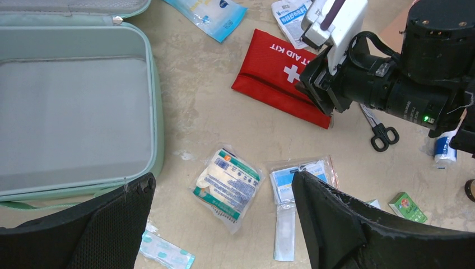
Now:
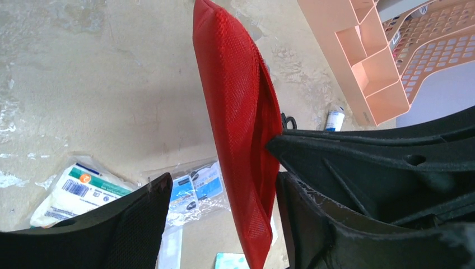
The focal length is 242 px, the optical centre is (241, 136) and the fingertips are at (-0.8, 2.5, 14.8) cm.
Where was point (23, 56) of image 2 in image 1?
[200, 88]
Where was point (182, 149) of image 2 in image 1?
[292, 148]
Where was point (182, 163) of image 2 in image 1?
[292, 159]
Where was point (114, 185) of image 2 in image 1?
[245, 165]
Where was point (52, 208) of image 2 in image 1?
[208, 175]
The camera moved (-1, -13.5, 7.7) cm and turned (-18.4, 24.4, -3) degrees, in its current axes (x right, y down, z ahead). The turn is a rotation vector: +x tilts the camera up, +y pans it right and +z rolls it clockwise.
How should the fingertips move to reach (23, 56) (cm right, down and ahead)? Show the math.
Same point in image 1: (200, 88)
Lens distortion: small
Corrected for the turn = (200, 88) rotated by (18.4, -24.4, 3) degrees = (66, -30)
Shift in y = -30 - 56 = -86 px
Pixels from centre = -30 - 136 = -166 px
Depth = (focal length * move down - pixels from centre * move ahead) / shift = (242 * (-13.5) - (-166) * 7.7) / (-86) = (-3267 - (-1278.2)) / (-86) = -1988.8 / (-86) = 23.1 cm
Right of the camera: about -21.1 cm
Down from the camera: about -7.7 cm
From the fingertips = (right, down, depth) - fingertips = (-21.1, -7.7, 23.1) - (-0.8, 2.5, 14.8) = (-20.3, -10.2, 8.3) cm
Is that point where the fingertips would close? no
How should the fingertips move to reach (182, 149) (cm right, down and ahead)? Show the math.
Same point in image 1: (292, 148)
Lens distortion: small
Corrected for the turn = (292, 148) rotated by (18.4, -24.4, 3) degrees = (188, 67)
Shift in y = 67 - 149 = -82 px
Pixels from centre = 67 - 136 = -69 px
Depth = (focal length * move down - pixels from centre * move ahead) / shift = (242 * (-13.5) - (-69) * 7.7) / (-82) = (-3267 - (-531.3)) / (-82) = -2735.7 / (-82) = 33.4 cm
Right of the camera = (x - centre x) * depth / focal length = (182 - 241) * 33.4 / 242 = -8.1 cm
Down from the camera = (y - centre y) * depth / focal length = (149 - 136) * 33.4 / 242 = 1.8 cm
From the fingertips = (right, down, depth) - fingertips = (-8.1, 1.8, 33.4) - (-0.8, 2.5, 14.8) = (-7.3, -0.7, 18.6) cm
Is that point where the fingertips would close? no
